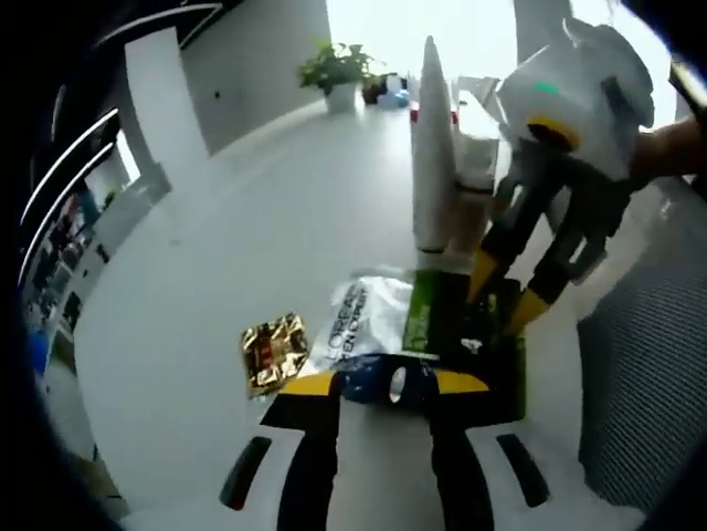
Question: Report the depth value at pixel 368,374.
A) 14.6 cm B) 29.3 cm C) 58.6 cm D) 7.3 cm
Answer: A)

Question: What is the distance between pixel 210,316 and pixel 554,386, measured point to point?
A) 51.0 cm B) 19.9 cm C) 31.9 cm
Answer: C)

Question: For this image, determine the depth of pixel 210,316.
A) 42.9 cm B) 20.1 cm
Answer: B)

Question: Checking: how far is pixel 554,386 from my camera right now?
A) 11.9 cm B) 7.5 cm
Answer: A)

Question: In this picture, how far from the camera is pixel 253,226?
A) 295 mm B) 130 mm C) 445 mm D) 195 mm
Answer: A)

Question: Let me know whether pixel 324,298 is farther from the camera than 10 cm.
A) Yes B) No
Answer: A)

